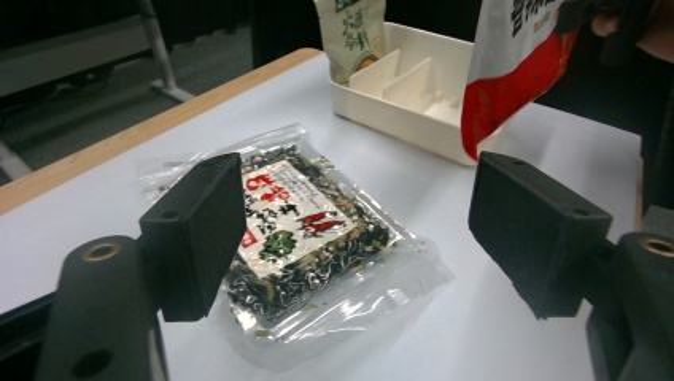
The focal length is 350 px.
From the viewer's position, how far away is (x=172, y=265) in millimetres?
74

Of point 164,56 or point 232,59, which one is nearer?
point 164,56

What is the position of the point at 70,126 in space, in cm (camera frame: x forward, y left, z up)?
(160.0, 124.6, 30.4)

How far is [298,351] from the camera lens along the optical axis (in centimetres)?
24.1

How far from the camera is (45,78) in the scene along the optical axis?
1409mm

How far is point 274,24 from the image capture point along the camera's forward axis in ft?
4.32

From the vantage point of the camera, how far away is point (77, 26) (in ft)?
4.91

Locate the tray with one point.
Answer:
(414,103)

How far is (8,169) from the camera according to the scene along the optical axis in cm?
131.3

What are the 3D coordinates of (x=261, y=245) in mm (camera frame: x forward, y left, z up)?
(287, 63, -45)

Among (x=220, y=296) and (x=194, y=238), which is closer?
(x=194, y=238)

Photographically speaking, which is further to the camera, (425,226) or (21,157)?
(21,157)

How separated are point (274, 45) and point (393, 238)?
4.148 feet

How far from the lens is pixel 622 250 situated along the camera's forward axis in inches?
2.65

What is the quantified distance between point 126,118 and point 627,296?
1967 millimetres

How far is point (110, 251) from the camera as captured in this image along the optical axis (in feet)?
0.23

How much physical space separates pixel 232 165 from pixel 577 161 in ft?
1.51

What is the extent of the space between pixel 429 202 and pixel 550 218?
0.28 metres
